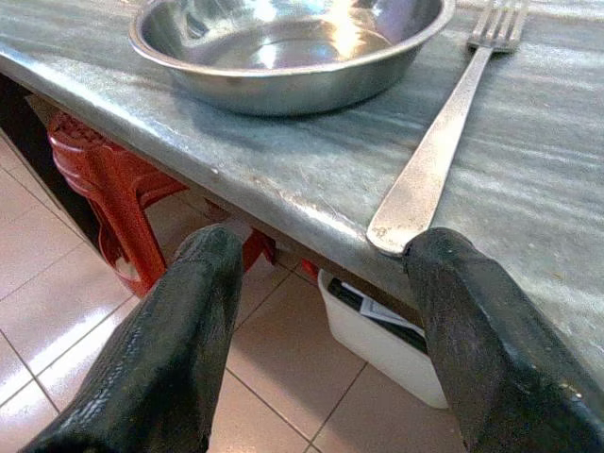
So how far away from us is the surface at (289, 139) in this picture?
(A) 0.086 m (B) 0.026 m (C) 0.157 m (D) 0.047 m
C
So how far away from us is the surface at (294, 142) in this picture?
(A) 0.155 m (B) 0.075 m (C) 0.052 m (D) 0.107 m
A
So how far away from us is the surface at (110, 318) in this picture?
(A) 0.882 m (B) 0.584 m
A
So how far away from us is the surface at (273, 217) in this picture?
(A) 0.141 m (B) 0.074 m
A
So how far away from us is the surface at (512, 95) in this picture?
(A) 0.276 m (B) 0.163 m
B
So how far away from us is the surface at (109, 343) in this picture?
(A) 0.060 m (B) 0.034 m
A
